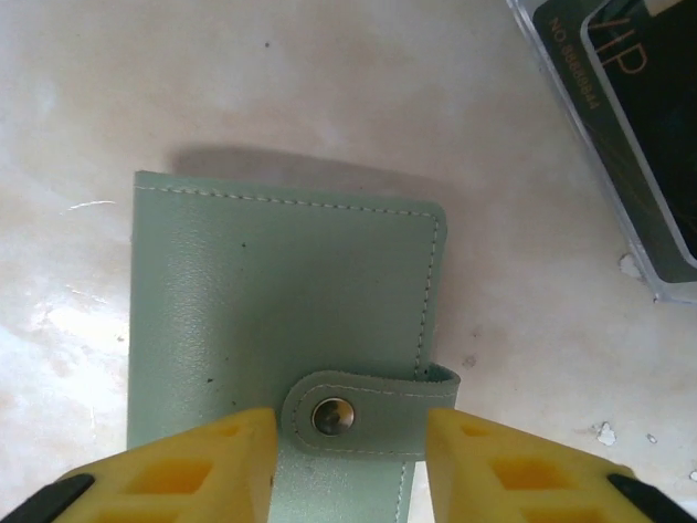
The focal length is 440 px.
the card holder near 273,294 camera depth ... 9.6 centimeters.
depth difference (the spot at pixel 664,314 farther than the spot at pixel 579,487) ... 7.2 centimeters.
the round metal stud near 333,415 to the card holder near 273,294 straight line ... 3.1 centimeters.
the round metal stud near 333,415 depth estimate ... 9.9 centimeters.
depth of the spot at pixel 127,279 ... 11.5 centimeters.
